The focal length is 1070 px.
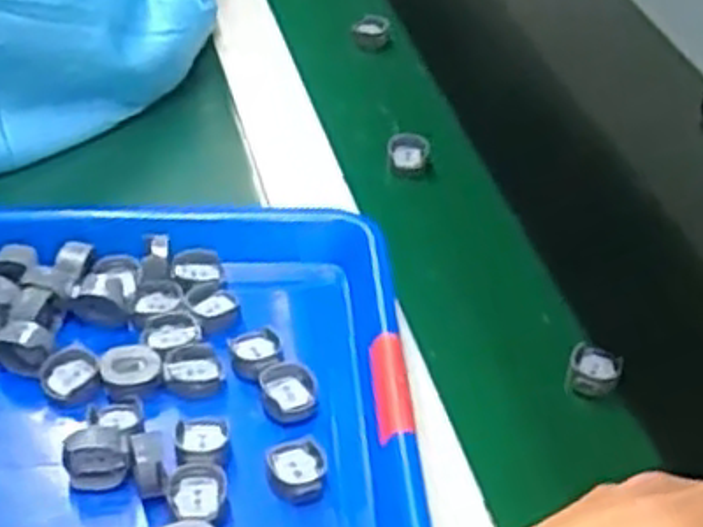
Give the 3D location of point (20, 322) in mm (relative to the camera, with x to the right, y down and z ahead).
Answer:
(-157, 28, 506)

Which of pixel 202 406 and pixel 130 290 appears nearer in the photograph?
pixel 202 406

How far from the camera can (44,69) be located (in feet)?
2.061

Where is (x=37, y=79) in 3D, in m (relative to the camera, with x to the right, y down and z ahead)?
(-0.184, -0.108, 0.631)

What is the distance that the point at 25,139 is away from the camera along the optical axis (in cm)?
64.8

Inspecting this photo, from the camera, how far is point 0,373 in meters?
0.506

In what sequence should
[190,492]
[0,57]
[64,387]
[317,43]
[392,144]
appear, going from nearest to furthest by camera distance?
[190,492] < [64,387] < [0,57] < [392,144] < [317,43]

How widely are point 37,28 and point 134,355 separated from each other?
220mm

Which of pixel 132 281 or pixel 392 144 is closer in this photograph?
pixel 132 281

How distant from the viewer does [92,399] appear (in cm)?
49.8

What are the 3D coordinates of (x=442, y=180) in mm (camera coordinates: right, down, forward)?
(57, -52, 680)

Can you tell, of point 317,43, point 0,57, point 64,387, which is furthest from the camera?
point 317,43

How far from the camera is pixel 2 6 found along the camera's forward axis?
1.959 ft

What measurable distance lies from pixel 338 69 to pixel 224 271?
0.279m

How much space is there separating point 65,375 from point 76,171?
19.9 cm

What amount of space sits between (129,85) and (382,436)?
12.15 inches

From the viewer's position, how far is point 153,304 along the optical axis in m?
0.547

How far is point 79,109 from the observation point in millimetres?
658

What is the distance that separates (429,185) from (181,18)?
0.616 feet

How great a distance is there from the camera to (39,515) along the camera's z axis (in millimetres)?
491

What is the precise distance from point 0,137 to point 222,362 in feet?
0.750

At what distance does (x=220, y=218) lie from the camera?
57.3 centimetres

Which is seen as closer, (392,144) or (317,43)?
(392,144)
